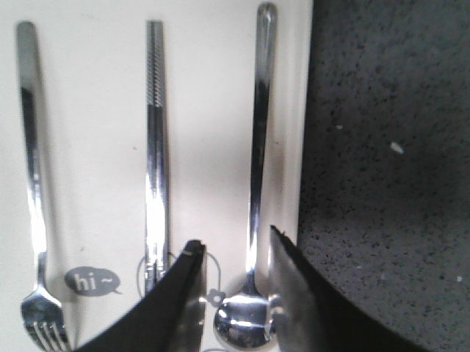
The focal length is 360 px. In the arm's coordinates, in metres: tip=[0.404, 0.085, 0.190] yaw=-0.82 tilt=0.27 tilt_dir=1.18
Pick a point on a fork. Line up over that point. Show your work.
Fork: pixel (41, 309)
Spot straight below the gripper: (257, 211)
Offset right in the image ~ -0.115 m
Offset up in the image ~ -0.049 m
Image right, in the arm's axes = (cos(yaw), sin(yaw)) = (cos(-0.82), sin(-0.82)) = (0.682, -0.731)
Image up, in the arm's axes = (-sin(yaw), cos(yaw)) = (0.731, 0.682)
Move = offset right * image right + offset up * image up = -0.115 * (0.682, -0.731) + (-0.049) * (0.731, 0.682) = (-0.114, 0.051) m
Goal = tip + move = (0.404, 0.085) + (-0.114, 0.051) = (0.290, 0.136) m
Distance to move = sqrt((-0.114)**2 + 0.051**2) = 0.125 m
Lined up to begin with (within 0.02 m)? 0.125 >= 0.02, so no
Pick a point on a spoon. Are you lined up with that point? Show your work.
Spoon: pixel (242, 326)
Spot straight below the gripper: (257, 211)
Offset right in the image ~ -0.010 m
Offset up in the image ~ -0.065 m
Image right, in the arm's axes = (cos(yaw), sin(yaw)) = (cos(-0.82), sin(-0.82)) = (0.682, -0.731)
Image up, in the arm's axes = (-sin(yaw), cos(yaw)) = (0.731, 0.682)
Move = offset right * image right + offset up * image up = -0.010 * (0.682, -0.731) + (-0.065) * (0.731, 0.682) = (-0.054, -0.037) m
Goal = tip + move = (0.404, 0.085) + (-0.054, -0.037) = (0.350, 0.048) m
Distance to move = sqrt((-0.054)**2 + (-0.037)**2) = 0.065 m
Lined up (within 0.02 m)? 0.065 >= 0.02, so no
